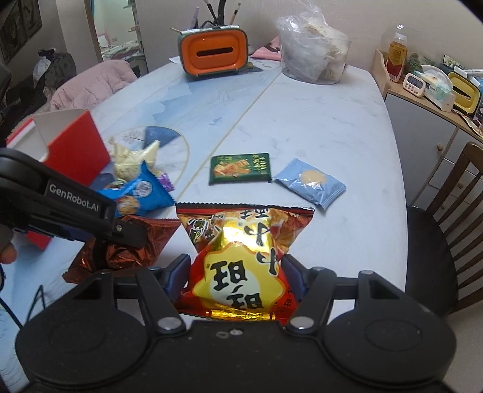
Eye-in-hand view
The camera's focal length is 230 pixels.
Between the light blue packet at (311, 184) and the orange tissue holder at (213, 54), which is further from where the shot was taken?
the orange tissue holder
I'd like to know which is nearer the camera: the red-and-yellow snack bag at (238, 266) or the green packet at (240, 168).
the red-and-yellow snack bag
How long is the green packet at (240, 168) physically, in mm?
84mm
